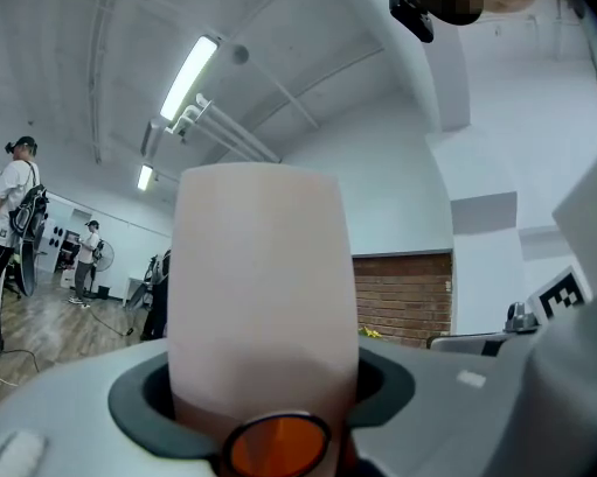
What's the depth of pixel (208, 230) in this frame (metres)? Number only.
0.056
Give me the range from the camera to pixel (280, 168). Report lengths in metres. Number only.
0.064
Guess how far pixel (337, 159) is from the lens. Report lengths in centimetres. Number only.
176.8
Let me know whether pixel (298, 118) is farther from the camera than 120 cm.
Yes.
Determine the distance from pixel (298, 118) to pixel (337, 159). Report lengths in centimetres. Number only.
87.3
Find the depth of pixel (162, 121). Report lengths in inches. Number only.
66.6
